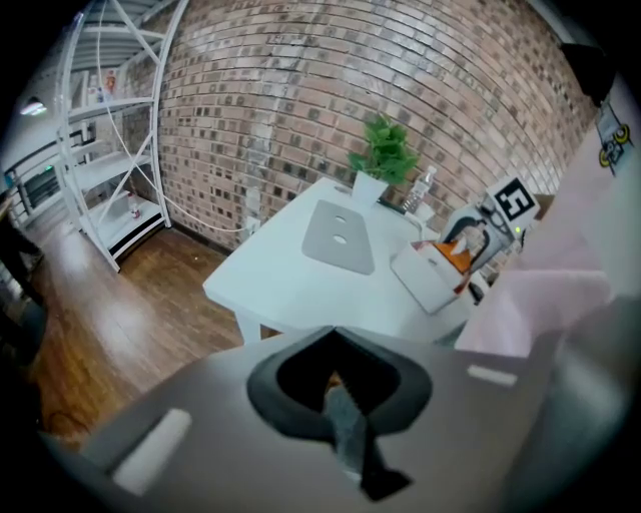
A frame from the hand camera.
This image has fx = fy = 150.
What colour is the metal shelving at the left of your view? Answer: White
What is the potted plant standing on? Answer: The white table
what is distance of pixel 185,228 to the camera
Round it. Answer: Roughly 89 cm from the viewpoint.
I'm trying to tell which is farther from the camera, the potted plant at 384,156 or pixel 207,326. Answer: pixel 207,326
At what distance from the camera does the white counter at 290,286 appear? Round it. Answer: The depth is 17 cm.
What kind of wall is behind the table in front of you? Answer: It is a brick wall.
